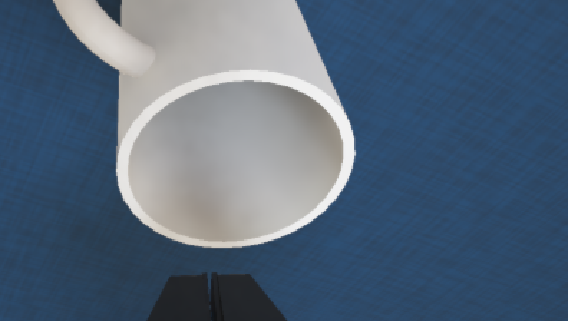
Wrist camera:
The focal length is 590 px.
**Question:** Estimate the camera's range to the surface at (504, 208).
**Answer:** 38.4 cm

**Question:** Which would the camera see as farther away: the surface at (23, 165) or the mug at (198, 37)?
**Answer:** the surface at (23, 165)

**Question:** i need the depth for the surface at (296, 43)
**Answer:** 16.8 cm

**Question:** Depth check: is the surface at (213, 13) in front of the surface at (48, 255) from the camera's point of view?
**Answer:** yes

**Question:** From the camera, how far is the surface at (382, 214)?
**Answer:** 36.9 cm

